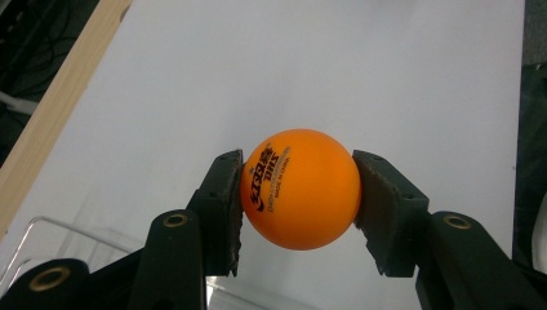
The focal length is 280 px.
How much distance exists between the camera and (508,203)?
0.781ft

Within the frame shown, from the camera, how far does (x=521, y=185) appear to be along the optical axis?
1.091 feet

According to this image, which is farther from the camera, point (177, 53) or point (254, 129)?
point (177, 53)

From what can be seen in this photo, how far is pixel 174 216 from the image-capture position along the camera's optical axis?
68 mm

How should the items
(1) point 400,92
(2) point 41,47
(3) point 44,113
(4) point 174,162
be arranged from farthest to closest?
1. (2) point 41,47
2. (3) point 44,113
3. (4) point 174,162
4. (1) point 400,92

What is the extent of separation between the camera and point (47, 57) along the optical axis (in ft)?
4.862

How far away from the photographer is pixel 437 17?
1.018 feet

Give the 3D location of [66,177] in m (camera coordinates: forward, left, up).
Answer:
(0.343, 0.256, -0.028)

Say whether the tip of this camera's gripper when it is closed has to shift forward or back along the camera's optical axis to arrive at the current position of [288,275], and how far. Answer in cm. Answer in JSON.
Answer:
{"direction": "forward", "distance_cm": 14.2}

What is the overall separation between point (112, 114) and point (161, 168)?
113mm

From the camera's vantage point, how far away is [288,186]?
0.233 feet

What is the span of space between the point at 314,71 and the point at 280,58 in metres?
0.046

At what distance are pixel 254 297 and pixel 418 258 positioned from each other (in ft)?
0.725

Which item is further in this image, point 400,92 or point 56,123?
point 56,123

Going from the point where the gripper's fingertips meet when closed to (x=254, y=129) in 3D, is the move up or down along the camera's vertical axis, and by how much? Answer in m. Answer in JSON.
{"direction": "up", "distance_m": 0.036}

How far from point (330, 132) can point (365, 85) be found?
6.5 cm

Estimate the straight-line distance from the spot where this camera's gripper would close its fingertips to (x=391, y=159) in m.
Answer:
0.188

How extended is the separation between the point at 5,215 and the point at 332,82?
17.01 inches

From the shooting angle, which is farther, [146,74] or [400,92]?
[146,74]

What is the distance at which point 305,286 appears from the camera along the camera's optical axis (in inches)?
9.84

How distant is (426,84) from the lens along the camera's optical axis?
28.8 centimetres

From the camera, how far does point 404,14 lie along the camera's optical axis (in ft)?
1.049

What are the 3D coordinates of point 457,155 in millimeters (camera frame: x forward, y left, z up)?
(259, -171, 0)

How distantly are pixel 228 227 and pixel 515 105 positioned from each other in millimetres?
315

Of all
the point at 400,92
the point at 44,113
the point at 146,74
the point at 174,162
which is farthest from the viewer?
the point at 44,113

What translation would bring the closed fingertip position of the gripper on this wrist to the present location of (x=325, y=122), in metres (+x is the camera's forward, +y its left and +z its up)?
(0.184, -0.046, 0.043)

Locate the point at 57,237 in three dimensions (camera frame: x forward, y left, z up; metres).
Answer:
(0.318, 0.248, -0.094)
